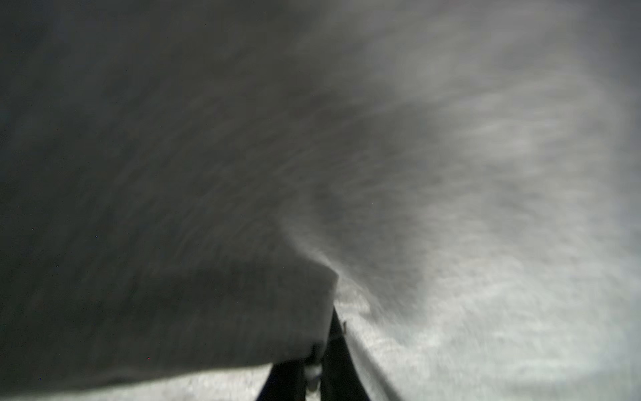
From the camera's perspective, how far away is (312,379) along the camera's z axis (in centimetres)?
6.8

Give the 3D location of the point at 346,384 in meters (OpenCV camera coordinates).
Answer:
(0.008, 0.046, 0.058)

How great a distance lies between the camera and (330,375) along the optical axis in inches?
2.40

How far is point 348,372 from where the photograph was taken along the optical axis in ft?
0.202

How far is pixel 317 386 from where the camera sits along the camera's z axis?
70mm

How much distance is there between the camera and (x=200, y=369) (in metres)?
0.082

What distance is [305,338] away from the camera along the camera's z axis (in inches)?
2.95

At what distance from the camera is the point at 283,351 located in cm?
7.2

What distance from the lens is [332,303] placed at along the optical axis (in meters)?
0.097

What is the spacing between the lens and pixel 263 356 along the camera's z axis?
77 mm

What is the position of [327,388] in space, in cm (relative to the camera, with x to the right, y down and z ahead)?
(0.3, 4.7, 5.8)

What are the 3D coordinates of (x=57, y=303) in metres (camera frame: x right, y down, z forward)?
(-0.088, 0.035, 0.076)
